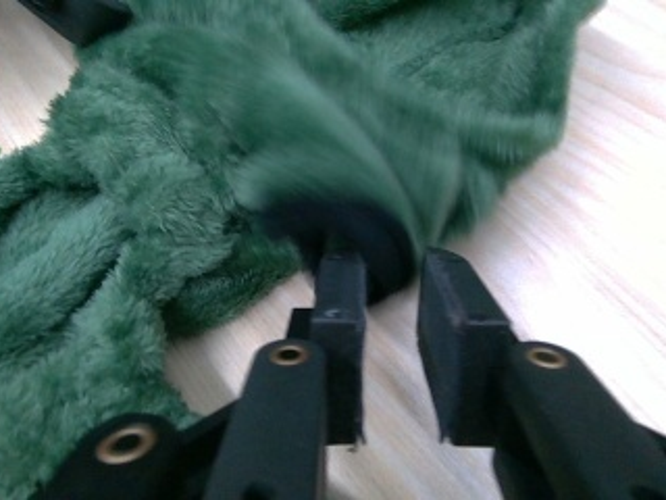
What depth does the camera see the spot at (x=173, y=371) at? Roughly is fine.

About 0.14 m from the camera.

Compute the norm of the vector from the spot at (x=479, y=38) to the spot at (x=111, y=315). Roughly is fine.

Somewhere around 0.16 m.

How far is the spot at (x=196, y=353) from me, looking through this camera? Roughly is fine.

It's roughly 0.14 m from the lens.

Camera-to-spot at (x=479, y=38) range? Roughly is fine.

Somewhere near 0.17 m.

